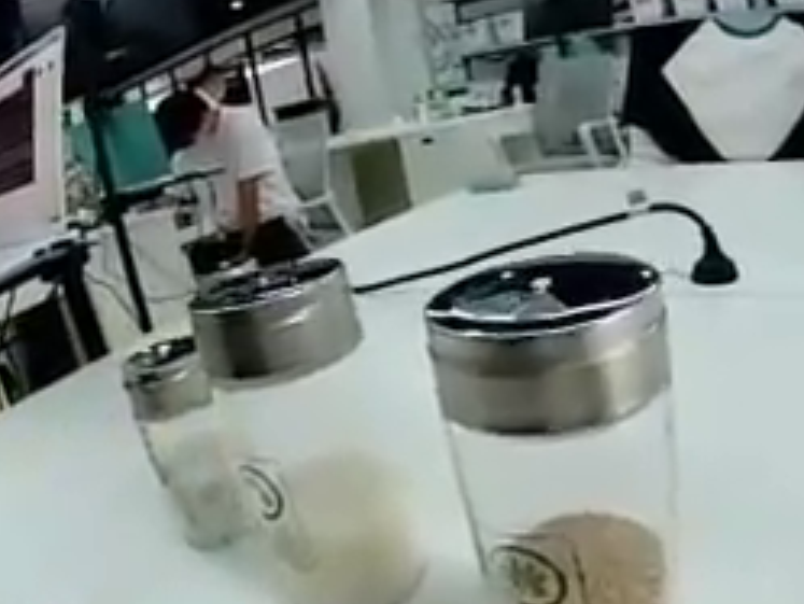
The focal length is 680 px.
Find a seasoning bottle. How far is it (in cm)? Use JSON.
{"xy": [550, 350], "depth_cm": 13.3}
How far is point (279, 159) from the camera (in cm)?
237.6
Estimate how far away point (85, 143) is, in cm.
168.8
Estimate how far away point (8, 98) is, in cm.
66.6
